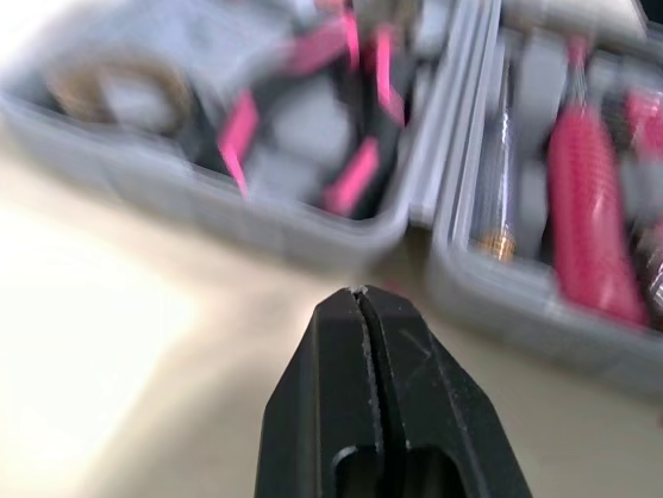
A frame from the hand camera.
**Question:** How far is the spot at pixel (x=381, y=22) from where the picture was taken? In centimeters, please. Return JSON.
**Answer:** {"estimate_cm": 18.2}

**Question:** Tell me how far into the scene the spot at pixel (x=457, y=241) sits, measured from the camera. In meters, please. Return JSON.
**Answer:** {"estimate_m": 0.116}

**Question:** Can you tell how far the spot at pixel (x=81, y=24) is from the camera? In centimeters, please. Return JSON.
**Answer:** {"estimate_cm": 14.8}

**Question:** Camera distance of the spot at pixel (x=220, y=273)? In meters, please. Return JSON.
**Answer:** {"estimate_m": 0.125}

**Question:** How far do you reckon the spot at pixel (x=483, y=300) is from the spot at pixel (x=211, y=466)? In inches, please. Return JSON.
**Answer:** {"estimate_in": 2.9}

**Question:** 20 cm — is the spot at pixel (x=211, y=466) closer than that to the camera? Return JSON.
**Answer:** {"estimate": true}

